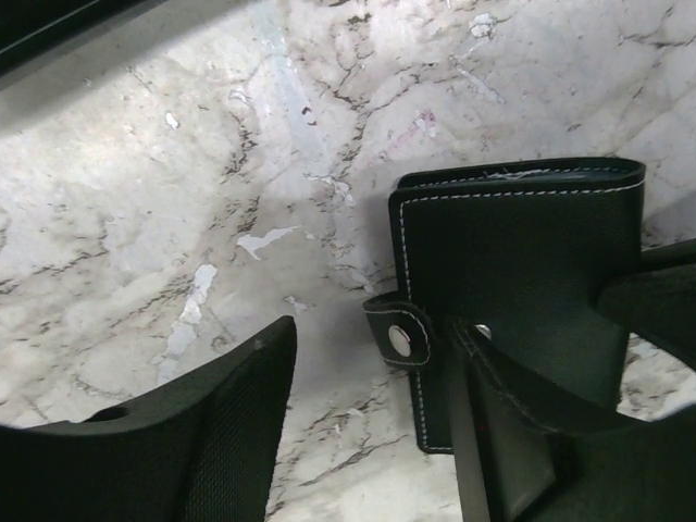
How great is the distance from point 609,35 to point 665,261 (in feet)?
0.252

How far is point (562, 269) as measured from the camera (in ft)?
0.464

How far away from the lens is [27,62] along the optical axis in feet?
0.373

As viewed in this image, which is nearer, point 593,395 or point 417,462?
point 593,395

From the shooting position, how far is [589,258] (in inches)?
5.44

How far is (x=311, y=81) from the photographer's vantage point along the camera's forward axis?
0.146m

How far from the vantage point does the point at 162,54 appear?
14.0 cm

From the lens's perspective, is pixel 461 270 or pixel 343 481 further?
pixel 343 481

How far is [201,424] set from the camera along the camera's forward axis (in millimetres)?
77

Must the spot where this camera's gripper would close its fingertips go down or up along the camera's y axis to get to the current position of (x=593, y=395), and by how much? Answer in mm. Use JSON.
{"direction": "down", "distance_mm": 28}

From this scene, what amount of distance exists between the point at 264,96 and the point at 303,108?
0.012 meters

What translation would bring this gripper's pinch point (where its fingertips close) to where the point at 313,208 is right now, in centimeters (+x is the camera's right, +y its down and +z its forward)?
(-1.8, -3.8, 0.9)

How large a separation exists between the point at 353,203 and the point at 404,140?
0.026 m

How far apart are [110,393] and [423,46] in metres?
0.157

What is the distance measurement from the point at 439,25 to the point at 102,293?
137 millimetres

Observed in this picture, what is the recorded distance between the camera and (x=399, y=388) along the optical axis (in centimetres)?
18.2

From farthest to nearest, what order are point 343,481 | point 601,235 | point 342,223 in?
point 343,481
point 342,223
point 601,235

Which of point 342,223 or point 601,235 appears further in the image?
point 342,223

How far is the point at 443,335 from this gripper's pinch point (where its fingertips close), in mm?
27

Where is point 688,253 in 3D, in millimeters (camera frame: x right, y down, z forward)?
(100, -2, 129)

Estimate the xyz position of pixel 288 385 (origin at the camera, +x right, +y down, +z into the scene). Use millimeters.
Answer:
(-17, 37, 142)

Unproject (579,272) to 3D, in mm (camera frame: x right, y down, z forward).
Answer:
(72, 4, 141)

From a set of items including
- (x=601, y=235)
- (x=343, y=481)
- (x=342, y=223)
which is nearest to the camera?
(x=601, y=235)

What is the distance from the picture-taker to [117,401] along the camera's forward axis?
17.2 centimetres

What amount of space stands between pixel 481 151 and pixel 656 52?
69mm

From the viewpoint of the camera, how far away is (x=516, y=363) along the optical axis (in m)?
0.099

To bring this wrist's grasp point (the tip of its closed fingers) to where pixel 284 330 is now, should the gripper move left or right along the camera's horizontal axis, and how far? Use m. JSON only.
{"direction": "left", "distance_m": 0.025}
